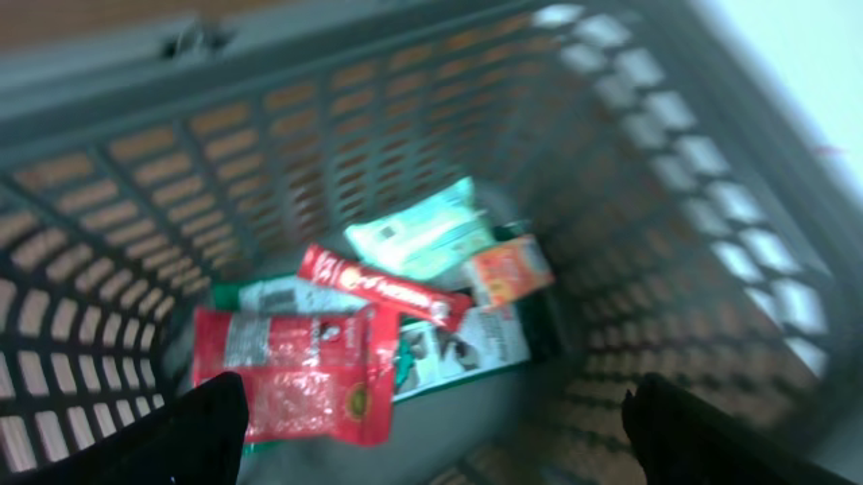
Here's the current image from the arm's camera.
Prompt: The gripper should line up with the red Original packet near (310,361); which way should it move sideways?
A. left B. right
Response: A

Prompt: Is the red Nescafe stick pack near (436,305) too far for the gripper's fingertips, given they can travel 10 centimeters at most?
A. Yes B. No
Response: A

